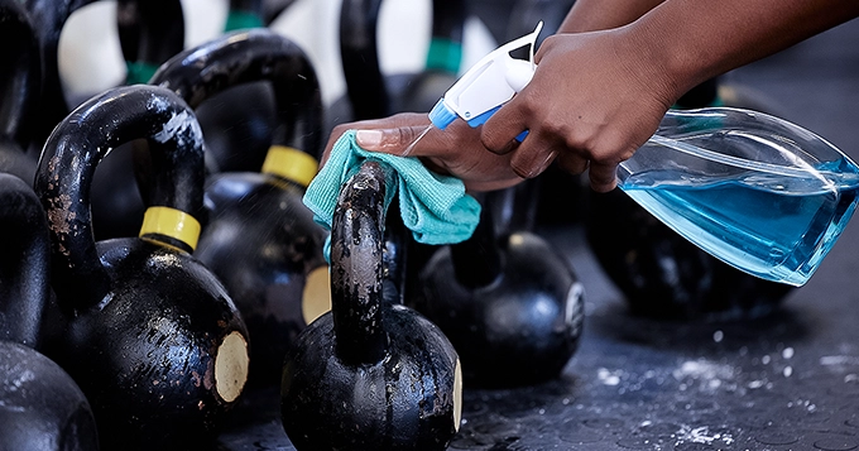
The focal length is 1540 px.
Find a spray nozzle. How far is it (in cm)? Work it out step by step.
Location: (486, 85)
Endpoints: (435, 125), (542, 28)
Size in pixels = √((542 - 435)² + (125 - 28)²) = 144 px
True size ≈ 9.5 cm
Distance from the camera = focal length · true size / size in pixels = 1540 · 9.5 / 144 = 101.6 cm
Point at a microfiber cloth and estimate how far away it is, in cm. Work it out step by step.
Location: (413, 186)
Endpoints: (320, 171), (479, 217)
Size in pixels = √((479 - 320)² + (217 - 171)²) = 166 px
True size ≈ 11.3 cm
Distance from the camera = focal length · true size / size in pixels = 1540 · 11.3 / 166 = 104.8 cm
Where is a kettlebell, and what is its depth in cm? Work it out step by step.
Location: (267, 196)
Endpoints: (244, 32), (279, 380)
Size in pixels = √((279 - 244)² + (380 - 32)²) = 350 px
True size ≈ 28.2 cm
Distance from the camera = focal length · true size / size in pixels = 1540 · 28.2 / 350 = 124.1 cm
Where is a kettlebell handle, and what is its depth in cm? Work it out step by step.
Location: (85, 158)
Endpoints: (54, 282), (171, 92)
Size in pixels = √((171 - 54)² + (282 - 92)²) = 223 px
True size ≈ 14.9 cm
Distance from the camera = focal length · true size / size in pixels = 1540 · 14.9 / 223 = 102.9 cm
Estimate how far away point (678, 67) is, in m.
0.981
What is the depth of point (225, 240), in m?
1.236
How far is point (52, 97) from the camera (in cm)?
133.8
